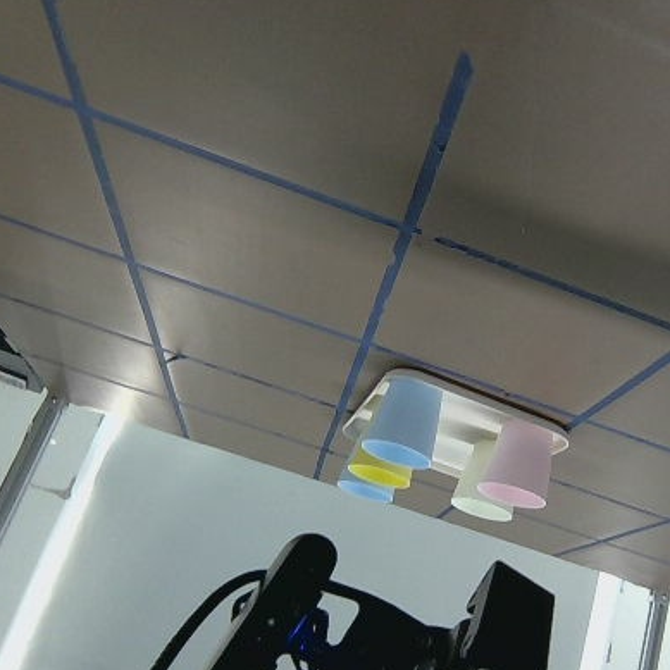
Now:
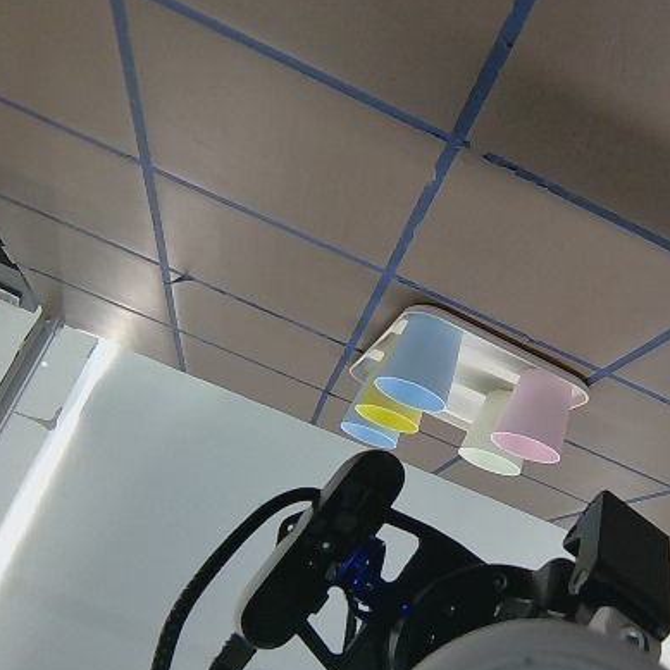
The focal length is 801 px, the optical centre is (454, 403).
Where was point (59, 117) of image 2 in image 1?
[46, 226]
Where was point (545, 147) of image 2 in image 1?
[489, 230]
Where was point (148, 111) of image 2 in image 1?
[127, 217]
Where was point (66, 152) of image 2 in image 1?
[56, 254]
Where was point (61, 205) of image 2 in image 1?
[56, 300]
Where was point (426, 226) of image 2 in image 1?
[393, 301]
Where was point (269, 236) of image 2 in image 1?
[251, 317]
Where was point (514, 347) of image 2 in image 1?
[492, 401]
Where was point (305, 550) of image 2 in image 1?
moved
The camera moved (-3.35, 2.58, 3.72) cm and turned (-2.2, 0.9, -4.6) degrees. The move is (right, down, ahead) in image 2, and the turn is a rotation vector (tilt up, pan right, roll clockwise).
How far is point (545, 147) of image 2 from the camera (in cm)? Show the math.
In image 1: (489, 230)
Lens distortion: small
Without the rotation = (489, 230) rotated by (2.2, -0.9, 4.6) degrees = (492, 201)
Shift in y = 201 - 147 = 54 px
Pixels from centre = 201 - 403 = -202 px
Depth = (focal length × move down - pixels from centre × move ahead) / shift = (801 × 2.58 - (-202) × 3.72) / 54 = (2066.58 - (-751.44)) / 54 = 2818.02 / 54 = 52.2 cm
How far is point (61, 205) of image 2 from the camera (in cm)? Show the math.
In image 1: (56, 300)
Lens distortion: small
Without the rotation = (56, 300) rotated by (2.2, -0.9, 4.6) degrees = (49, 235)
Shift in y = 235 - 205 = 30 px
Pixels from centre = 235 - 403 = -168 px
Depth = (focal length × move down - pixels from centre × move ahead) / shift = (801 × 2.58 - (-168) × 3.72) / 30 = (2066.58 - (-624.96)) / 30 = 2691.54 / 30 = 89.7 cm
